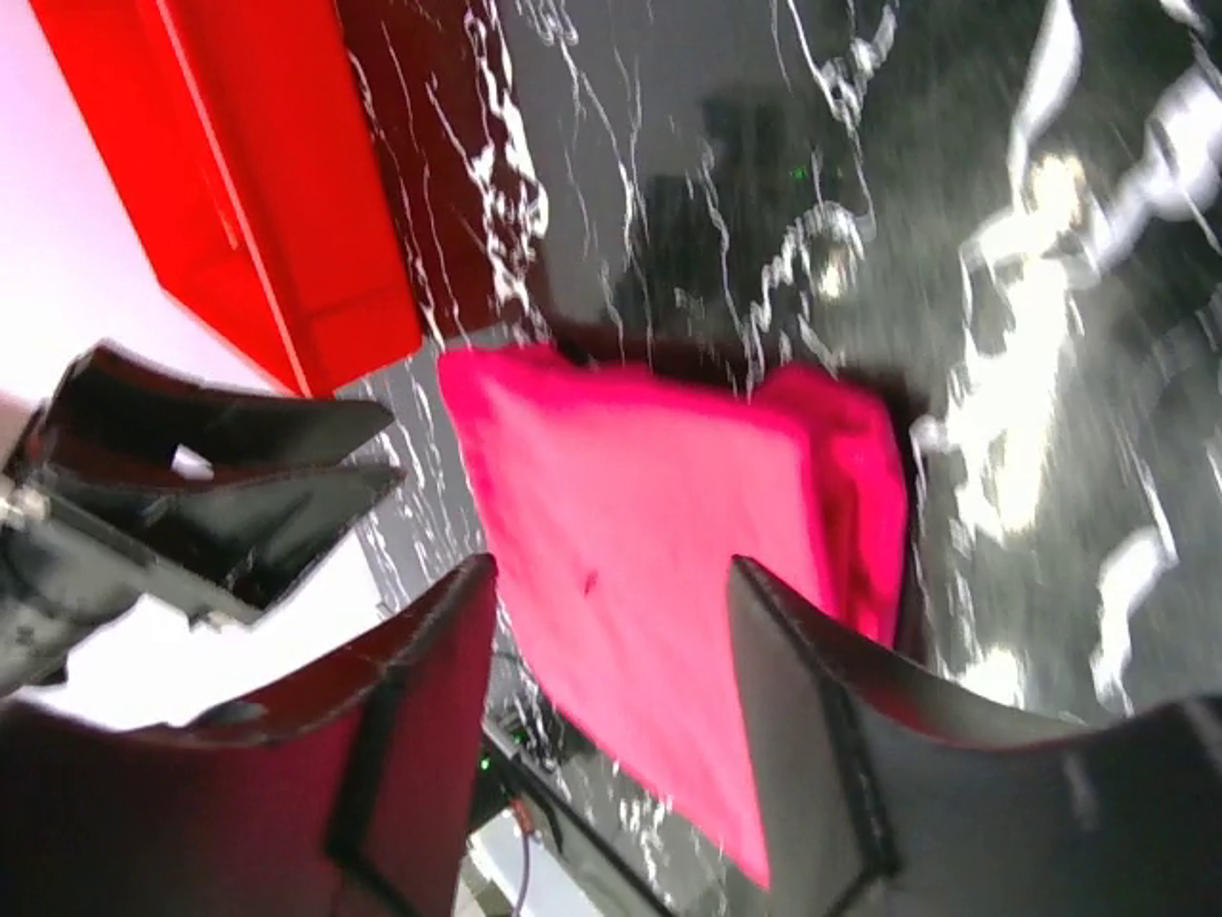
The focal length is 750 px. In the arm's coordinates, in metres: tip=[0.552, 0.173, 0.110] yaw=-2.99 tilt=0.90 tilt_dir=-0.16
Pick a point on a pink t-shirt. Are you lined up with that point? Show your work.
Pink t-shirt: at (650, 554)
Spot straight below the gripper: (897, 397)
Offset right in the image: about -0.073 m
Offset up in the image: about -0.095 m
Image right, in the arm's axes = (cos(yaw), sin(yaw)) = (cos(-2.99), sin(-2.99)) = (-0.989, -0.151)
Image up, in the arm's axes = (-sin(yaw), cos(yaw)) = (0.151, -0.989)
Move = offset right * image right + offset up * image up = -0.073 * (-0.989, -0.151) + (-0.095) * (0.151, -0.989) = (0.058, 0.105) m
Target = tip + move = (0.552, 0.173) + (0.058, 0.105) = (0.610, 0.278) m
Length of the move = sqrt(0.058^2 + 0.105^2) = 0.120 m
Lined up (within 0.02 m)? 0.120 >= 0.02, so no
